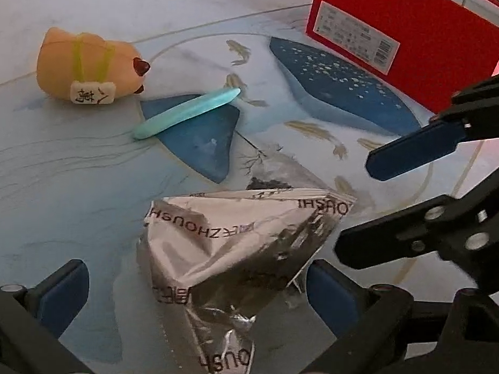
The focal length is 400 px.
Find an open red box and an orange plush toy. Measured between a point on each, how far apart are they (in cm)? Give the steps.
Open red box: pixel (411, 49), depth ≈ 33.9 cm
Orange plush toy: pixel (90, 73), depth ≈ 25.0 cm
Offset across the image ≈ 28.1 cm
Depth offset = 33.9 - 25.0 = 8.9 cm
Total distance = sqrt(offset across the image^2 + depth offset^2) = sqrt(28.1^2 + 8.9^2) = 29.5 cm
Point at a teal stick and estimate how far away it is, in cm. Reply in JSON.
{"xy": [186, 113], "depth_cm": 27.5}
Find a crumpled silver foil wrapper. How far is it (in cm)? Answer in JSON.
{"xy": [235, 241], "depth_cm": 13.9}
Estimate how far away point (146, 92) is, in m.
0.298
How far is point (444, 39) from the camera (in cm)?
30.8
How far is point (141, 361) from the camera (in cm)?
15.5
